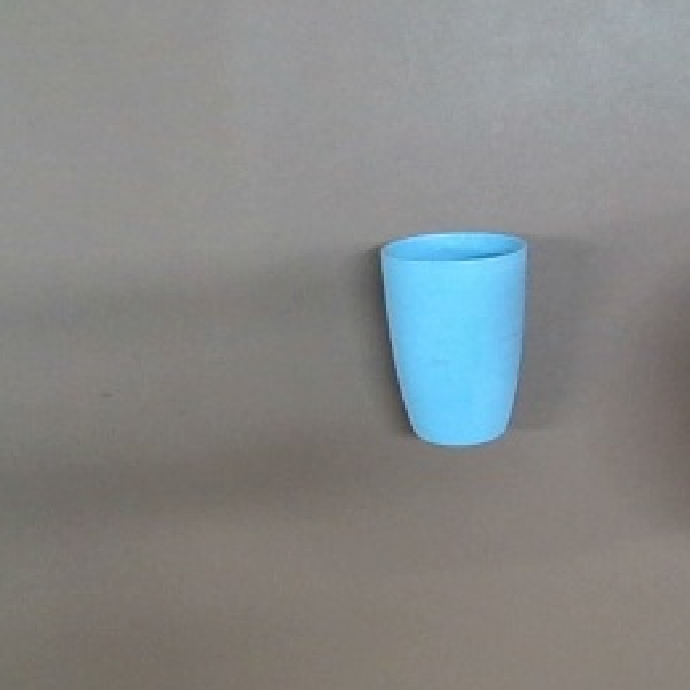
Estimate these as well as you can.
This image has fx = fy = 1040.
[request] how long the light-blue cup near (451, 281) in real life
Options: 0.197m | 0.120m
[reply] 0.120m
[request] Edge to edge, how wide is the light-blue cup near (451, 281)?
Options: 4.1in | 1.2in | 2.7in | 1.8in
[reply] 2.7in
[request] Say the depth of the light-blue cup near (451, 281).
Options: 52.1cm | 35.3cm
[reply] 52.1cm
